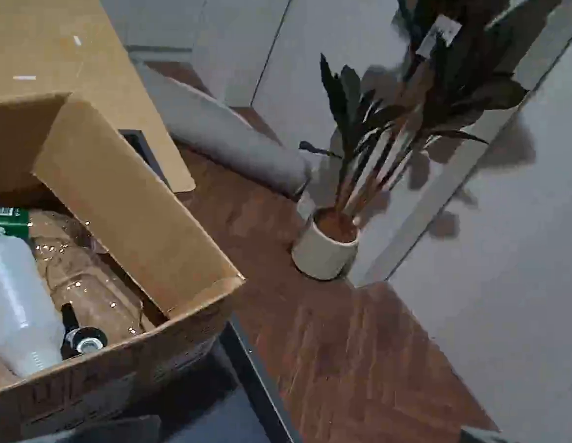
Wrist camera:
Q: Estimate the camera's range to the spot at pixel x=309, y=367. Measure in metres.
A: 1.62
Q: What's the length of the vector from the spot at pixel x=376, y=189 to the spot at pixel x=353, y=309, in metres?
A: 0.49
Q: Depth of the spot at pixel x=353, y=309 from the viewer, in metres?
A: 1.91
